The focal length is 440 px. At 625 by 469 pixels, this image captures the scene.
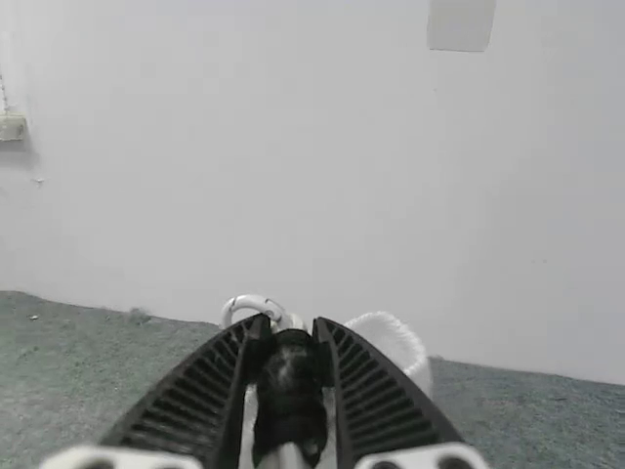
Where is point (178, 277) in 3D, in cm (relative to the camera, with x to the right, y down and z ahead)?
(-19.0, 5.6, 58.1)

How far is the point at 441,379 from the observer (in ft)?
1.522

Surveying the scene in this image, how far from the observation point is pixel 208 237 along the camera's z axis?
1.793ft

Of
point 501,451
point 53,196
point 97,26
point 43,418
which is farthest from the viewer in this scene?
point 53,196

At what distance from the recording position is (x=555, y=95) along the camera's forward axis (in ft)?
1.293

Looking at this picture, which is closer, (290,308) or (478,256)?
(478,256)

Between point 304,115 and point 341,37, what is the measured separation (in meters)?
0.083

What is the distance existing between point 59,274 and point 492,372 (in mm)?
592

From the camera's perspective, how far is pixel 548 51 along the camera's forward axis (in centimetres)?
38.4

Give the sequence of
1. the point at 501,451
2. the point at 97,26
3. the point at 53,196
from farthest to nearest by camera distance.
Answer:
the point at 53,196
the point at 97,26
the point at 501,451

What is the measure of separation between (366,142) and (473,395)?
27.6 cm

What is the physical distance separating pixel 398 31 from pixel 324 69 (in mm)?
79

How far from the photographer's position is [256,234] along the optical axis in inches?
20.73

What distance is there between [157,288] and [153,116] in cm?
22.8

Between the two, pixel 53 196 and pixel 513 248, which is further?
pixel 53 196

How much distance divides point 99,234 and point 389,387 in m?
0.588

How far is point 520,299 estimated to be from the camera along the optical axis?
46.4 cm

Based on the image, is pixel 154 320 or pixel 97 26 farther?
pixel 154 320

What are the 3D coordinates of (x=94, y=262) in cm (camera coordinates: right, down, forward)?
(-31.5, 3.8, 61.1)

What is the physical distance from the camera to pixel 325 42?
435mm

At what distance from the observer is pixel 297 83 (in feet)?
1.492

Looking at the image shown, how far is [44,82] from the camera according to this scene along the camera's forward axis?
535 millimetres

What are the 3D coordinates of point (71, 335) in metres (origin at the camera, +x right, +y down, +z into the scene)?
(-0.323, 0.130, 0.570)
